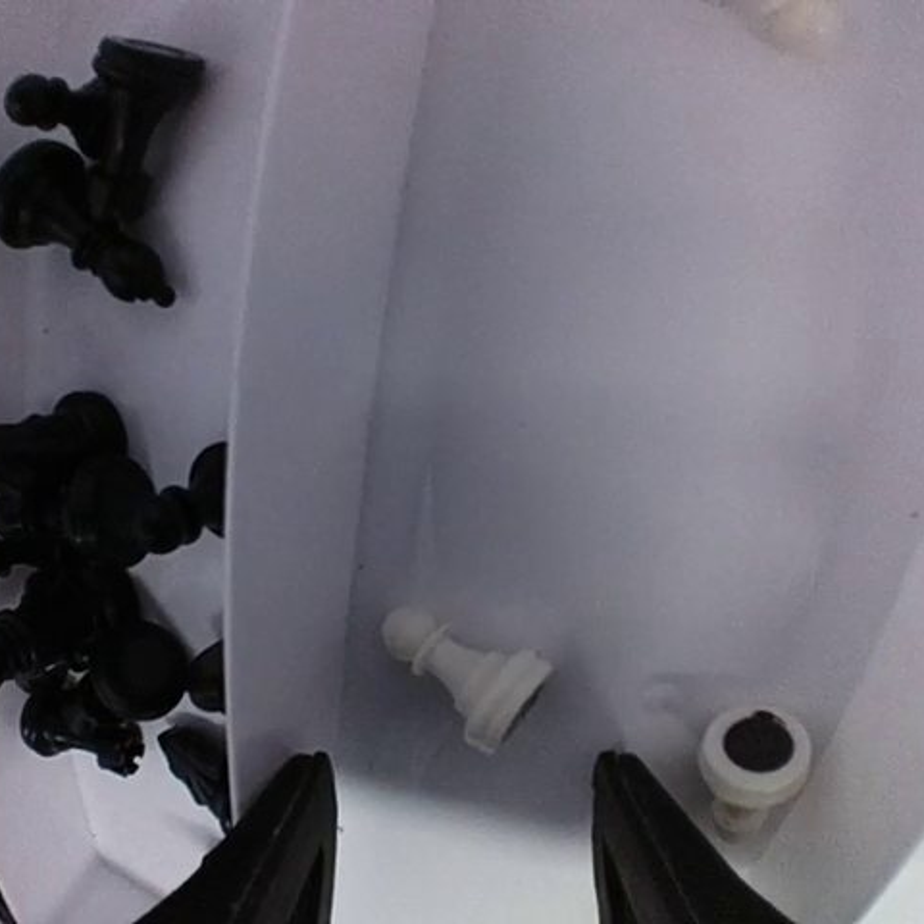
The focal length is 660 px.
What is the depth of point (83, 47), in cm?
9.2
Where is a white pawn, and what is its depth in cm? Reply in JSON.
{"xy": [495, 684], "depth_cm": 9.1}
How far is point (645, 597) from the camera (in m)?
0.09
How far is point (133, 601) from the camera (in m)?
0.11
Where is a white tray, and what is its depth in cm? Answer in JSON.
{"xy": [586, 318], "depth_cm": 8.0}
